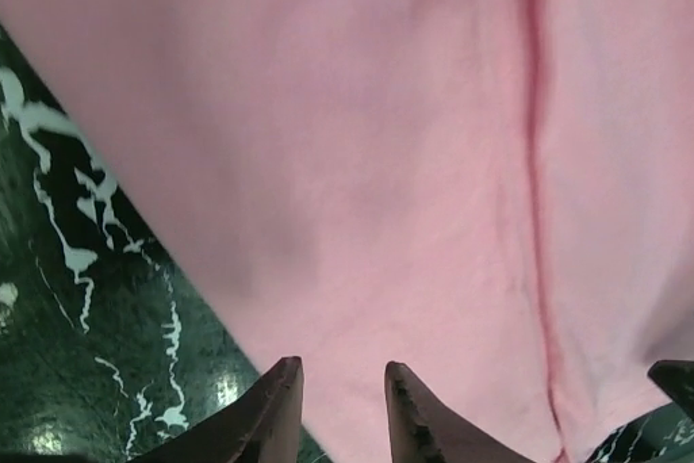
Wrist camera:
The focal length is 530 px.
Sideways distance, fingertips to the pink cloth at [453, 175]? Close to 0.038 m right.
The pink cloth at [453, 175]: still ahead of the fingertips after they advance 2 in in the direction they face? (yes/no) yes
